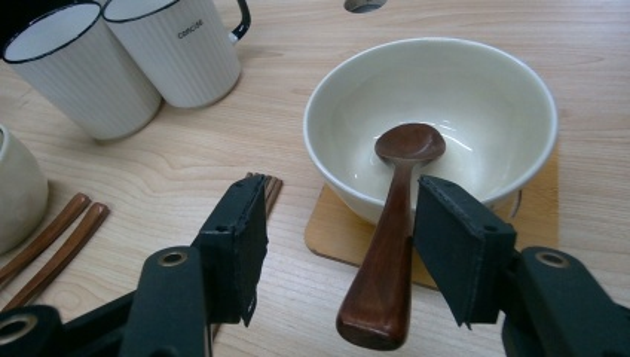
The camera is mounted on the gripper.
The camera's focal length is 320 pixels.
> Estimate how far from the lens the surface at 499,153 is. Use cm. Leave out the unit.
18.3
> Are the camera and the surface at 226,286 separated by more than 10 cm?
no
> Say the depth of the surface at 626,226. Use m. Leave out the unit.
0.174
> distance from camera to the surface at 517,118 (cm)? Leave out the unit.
17.0
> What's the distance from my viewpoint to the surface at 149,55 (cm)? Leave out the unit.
26.4
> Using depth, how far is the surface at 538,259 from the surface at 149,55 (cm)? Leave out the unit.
29.4
